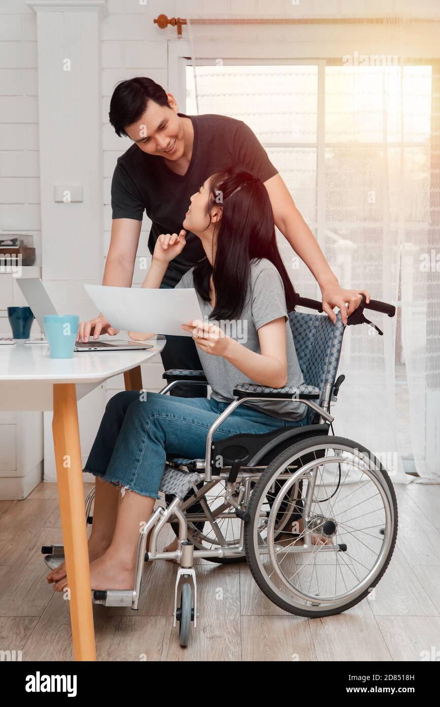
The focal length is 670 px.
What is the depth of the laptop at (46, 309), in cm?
174.3
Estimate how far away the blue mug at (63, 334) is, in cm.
140.2
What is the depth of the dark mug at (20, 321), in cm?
189.5
